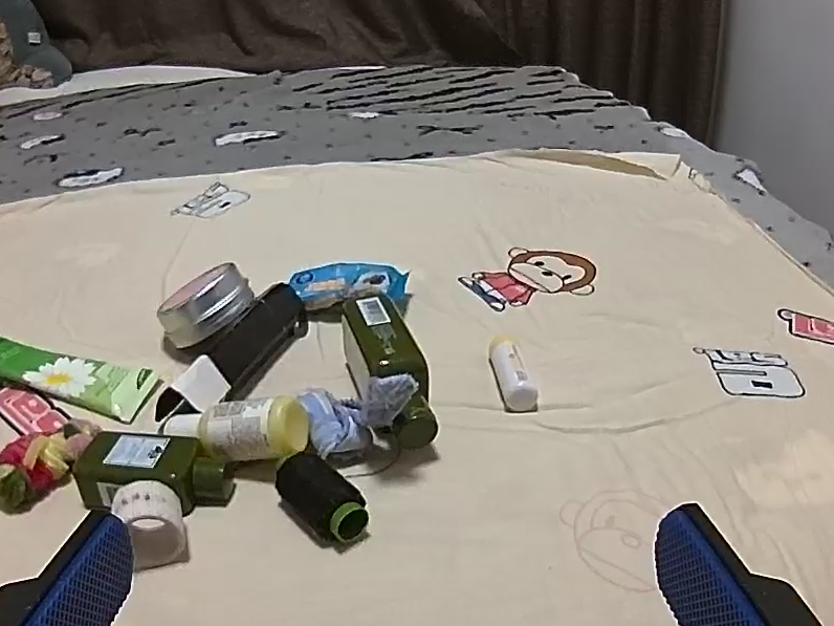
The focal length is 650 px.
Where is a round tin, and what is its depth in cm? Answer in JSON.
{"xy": [205, 304], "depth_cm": 40.4}
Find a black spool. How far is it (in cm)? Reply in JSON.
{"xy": [321, 495], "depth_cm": 28.5}
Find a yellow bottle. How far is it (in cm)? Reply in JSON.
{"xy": [250, 430], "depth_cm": 31.2}
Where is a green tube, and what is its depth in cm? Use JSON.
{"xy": [64, 374], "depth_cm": 38.9}
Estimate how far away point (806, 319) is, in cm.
43.9
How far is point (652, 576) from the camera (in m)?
0.262
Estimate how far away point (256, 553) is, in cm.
28.4
